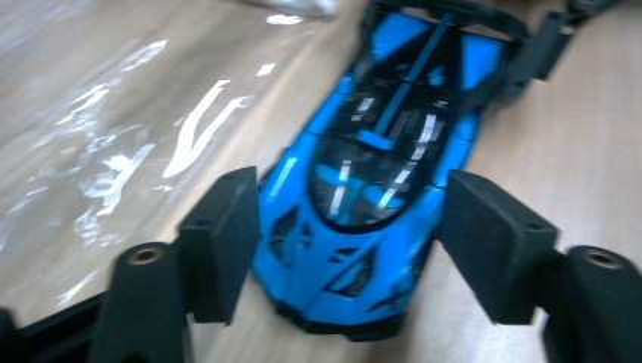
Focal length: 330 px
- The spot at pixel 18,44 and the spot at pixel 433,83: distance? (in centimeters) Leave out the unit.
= 28
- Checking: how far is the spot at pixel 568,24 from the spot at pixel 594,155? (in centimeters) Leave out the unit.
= 7
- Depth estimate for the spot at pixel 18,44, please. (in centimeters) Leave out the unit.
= 23
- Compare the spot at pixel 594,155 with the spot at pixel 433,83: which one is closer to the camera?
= spot at pixel 433,83
